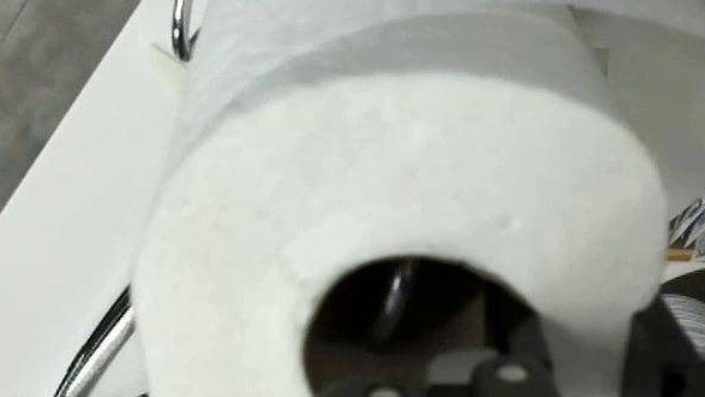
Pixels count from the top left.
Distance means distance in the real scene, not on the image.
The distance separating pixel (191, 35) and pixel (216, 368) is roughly 400 millimeters.
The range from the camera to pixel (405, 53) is 137 millimeters.
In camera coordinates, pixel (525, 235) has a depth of 143 millimeters.
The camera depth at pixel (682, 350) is 135 millimeters.
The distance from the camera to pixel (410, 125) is 136 millimeters.
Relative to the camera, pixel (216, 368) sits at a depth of 156 millimeters.
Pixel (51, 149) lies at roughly 577 millimeters from the camera.
